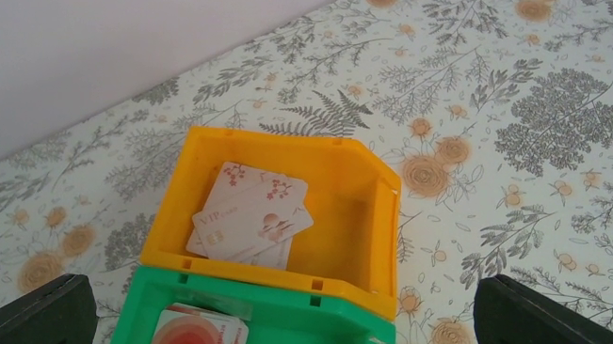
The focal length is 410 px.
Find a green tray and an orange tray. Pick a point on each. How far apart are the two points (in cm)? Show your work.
Green tray: pixel (318, 337), depth ~ 31.2 cm
Orange tray: pixel (341, 265), depth ~ 34.2 cm
Offset across the image ~ 5.2 cm
Depth offset = 34.2 - 31.2 = 3.0 cm
Straight-line distance = sqrt(offset across the image**2 + depth offset**2) = sqrt(5.2**2 + 3.0**2) = 6.0 cm
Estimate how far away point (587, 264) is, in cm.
32.5
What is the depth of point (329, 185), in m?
0.360
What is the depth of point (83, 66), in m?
0.416
